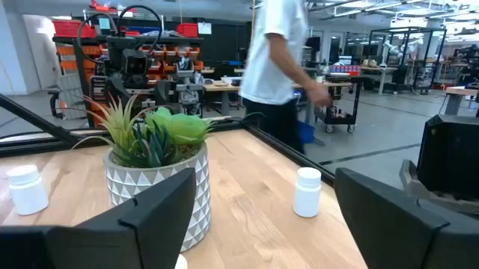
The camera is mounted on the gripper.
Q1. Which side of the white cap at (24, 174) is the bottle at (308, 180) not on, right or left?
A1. Left.

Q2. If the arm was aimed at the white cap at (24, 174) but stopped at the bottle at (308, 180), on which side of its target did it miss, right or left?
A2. Right.

